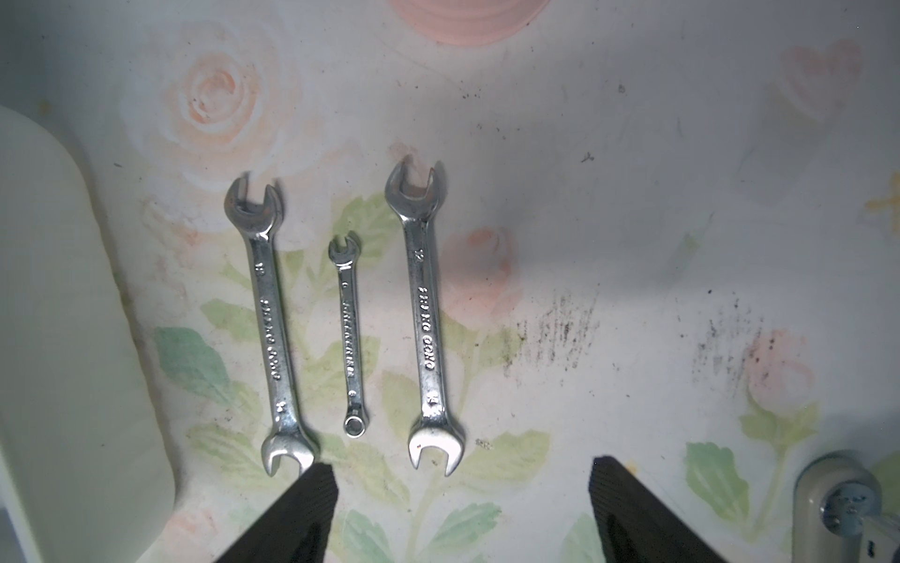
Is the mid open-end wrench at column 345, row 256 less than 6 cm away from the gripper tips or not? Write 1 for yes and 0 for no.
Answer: 0
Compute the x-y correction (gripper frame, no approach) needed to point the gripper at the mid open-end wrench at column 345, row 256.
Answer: 5.5 cm left and 3.0 cm up
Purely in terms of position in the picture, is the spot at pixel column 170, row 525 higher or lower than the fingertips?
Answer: lower
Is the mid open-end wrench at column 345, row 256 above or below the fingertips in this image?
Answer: above
